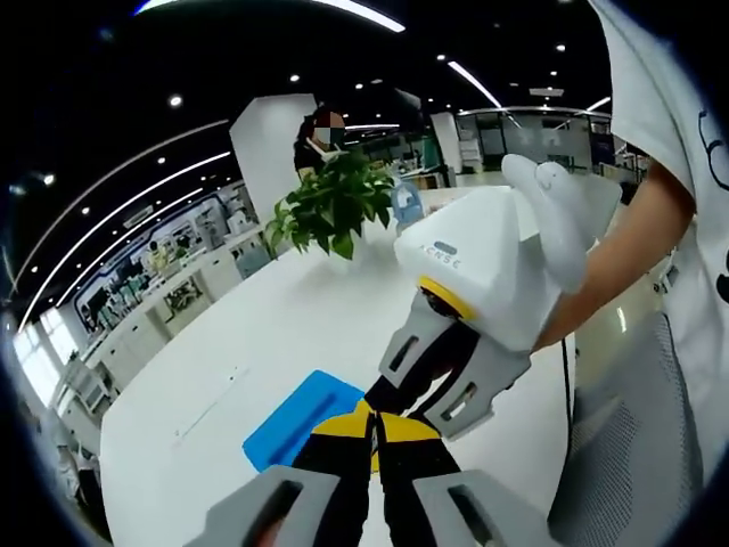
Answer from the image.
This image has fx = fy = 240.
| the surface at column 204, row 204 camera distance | 145.5 inches |
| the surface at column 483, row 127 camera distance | 160.0 inches |
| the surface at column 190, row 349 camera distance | 23.2 inches |
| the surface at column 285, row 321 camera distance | 22.6 inches |
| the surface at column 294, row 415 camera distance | 11.8 inches |
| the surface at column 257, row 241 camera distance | 128.6 inches |
